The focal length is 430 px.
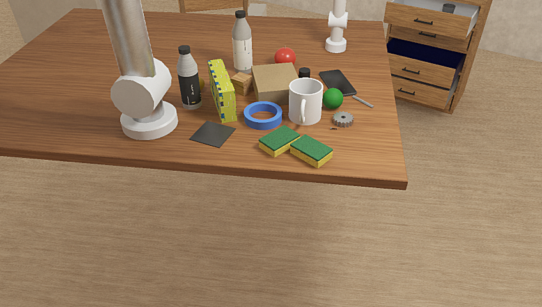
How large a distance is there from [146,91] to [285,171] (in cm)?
37.0

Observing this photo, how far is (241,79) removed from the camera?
1228mm

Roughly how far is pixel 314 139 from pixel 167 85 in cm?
39.3

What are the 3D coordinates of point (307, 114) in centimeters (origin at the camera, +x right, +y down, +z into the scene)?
(9.4, -9.9, 110.8)

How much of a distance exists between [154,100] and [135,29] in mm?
165

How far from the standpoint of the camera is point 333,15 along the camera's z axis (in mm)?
1384

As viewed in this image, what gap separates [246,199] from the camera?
7.365ft

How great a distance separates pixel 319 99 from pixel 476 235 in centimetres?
137.4

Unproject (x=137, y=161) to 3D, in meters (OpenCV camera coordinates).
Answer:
(-0.320, 0.019, 1.036)

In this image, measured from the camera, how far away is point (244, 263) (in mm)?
1934

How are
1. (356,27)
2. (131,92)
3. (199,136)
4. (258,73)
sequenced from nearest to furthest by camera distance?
(131,92)
(199,136)
(258,73)
(356,27)

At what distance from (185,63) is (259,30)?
566mm

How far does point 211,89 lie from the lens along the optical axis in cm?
123.9

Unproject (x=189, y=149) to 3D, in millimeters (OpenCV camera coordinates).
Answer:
(-198, -9, 1054)

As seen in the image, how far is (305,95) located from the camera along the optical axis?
3.519 feet

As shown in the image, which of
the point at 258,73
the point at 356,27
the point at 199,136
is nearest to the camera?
the point at 199,136

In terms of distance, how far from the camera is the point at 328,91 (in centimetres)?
115.6

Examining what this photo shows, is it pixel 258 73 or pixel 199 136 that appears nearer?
pixel 199 136

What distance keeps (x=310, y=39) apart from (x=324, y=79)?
30.2cm

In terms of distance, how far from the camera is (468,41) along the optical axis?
252.1cm

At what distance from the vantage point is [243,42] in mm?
1277

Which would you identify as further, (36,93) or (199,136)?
(36,93)
